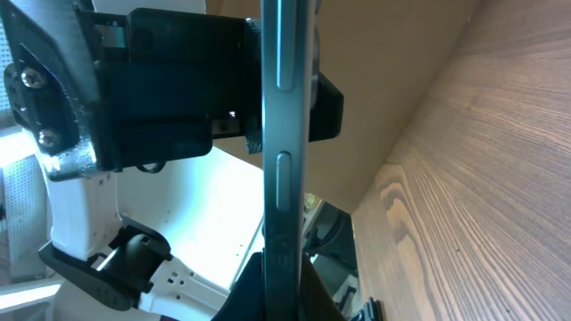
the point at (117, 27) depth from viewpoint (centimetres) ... 12.2
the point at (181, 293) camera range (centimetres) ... 36.3
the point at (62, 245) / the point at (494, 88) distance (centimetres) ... 63.7
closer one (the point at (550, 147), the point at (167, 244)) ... point at (550, 147)
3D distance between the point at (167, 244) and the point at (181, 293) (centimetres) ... 7.1
